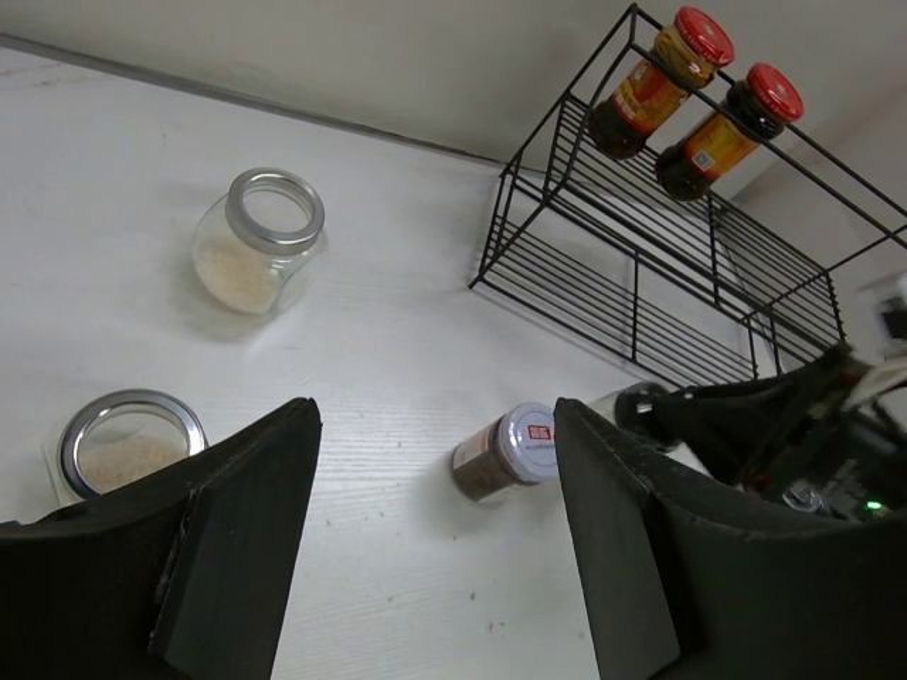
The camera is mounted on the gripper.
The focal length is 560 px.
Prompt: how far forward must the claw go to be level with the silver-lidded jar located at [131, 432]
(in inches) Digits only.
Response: 4.4

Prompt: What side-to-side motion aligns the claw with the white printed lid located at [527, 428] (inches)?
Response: right by 2.4

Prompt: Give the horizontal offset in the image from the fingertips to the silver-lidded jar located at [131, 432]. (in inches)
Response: left by 8.6

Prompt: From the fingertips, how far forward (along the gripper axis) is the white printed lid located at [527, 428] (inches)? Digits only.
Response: 5.4

